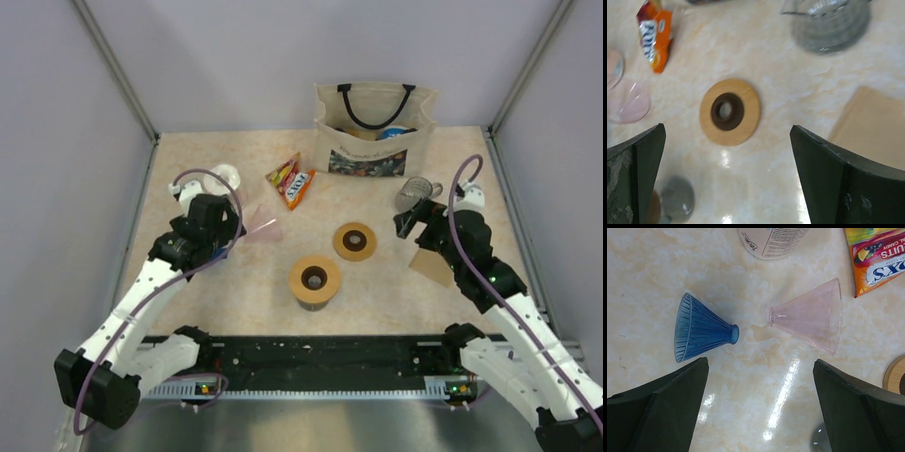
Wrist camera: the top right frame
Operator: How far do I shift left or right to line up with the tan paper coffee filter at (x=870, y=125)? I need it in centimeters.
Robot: 18.5 cm right, roughly.
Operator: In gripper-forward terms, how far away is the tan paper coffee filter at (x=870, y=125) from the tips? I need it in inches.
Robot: Estimated 2.8 in.
